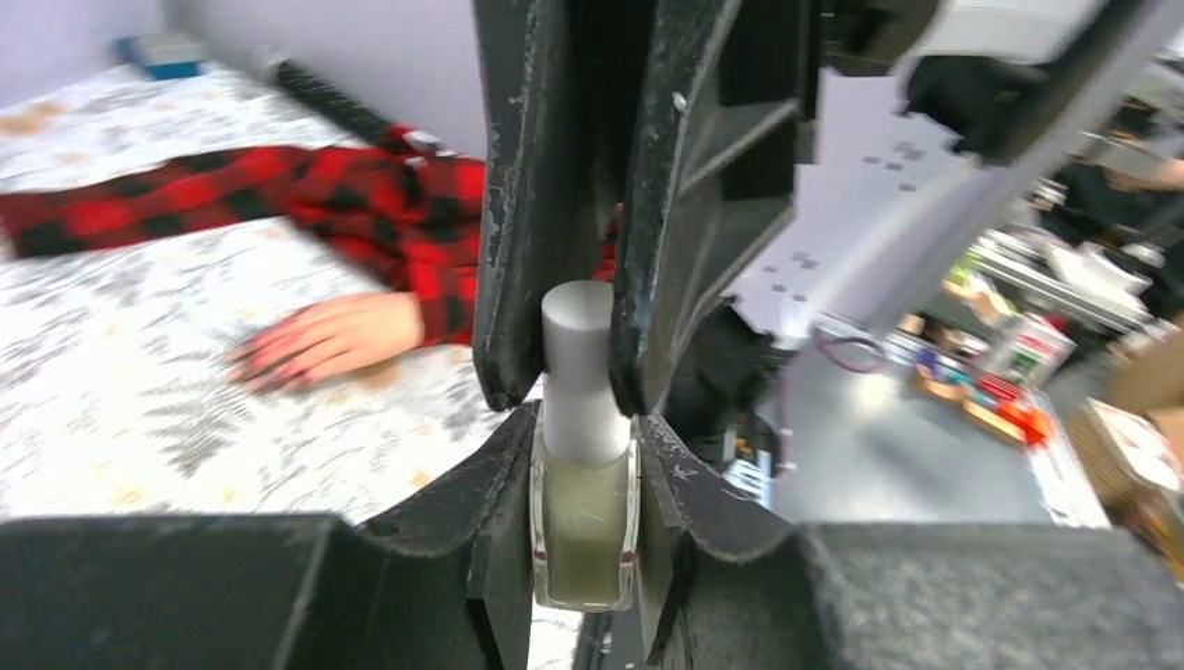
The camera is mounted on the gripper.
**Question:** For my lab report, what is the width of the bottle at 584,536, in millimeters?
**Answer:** 19 mm

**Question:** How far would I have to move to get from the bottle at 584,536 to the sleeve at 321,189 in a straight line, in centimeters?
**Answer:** 60.9 cm

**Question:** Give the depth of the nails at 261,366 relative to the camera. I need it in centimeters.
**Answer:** 47.8 cm

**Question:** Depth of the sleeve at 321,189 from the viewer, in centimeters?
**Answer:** 61.4 cm

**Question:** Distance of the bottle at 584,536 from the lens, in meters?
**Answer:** 0.109 m

